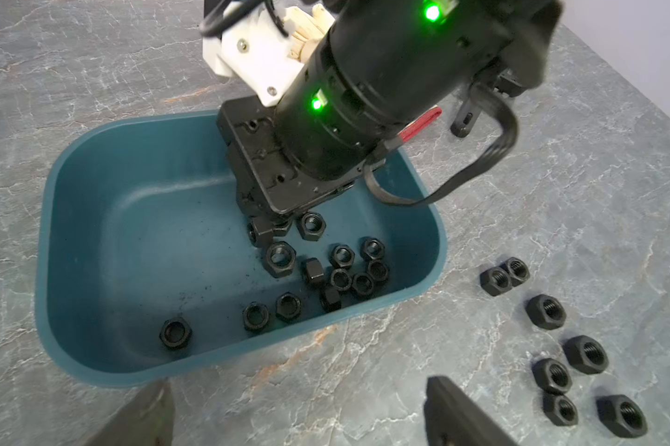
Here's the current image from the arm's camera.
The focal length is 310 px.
Input: How far to the left or right of where the gripper is pointing is the dozen black hex nuts at <340, 273> (inches)?
Output: right by 1.4
Input: Measure the sideways offset of the teal storage box at <145, 240> from the jaws. Answer in inches.
Output: left by 4.6
Input: Along the gripper's forward direction, how far do the fingertips have left to the teal storage box at <145, 240> (inches)? Leave out the unit.
Output: 5.9
Input: if the hand moves 2.9 inches straight ahead, does it still fall short of the dozen black hex nuts at <340, 273>
Yes or no?
Output: yes
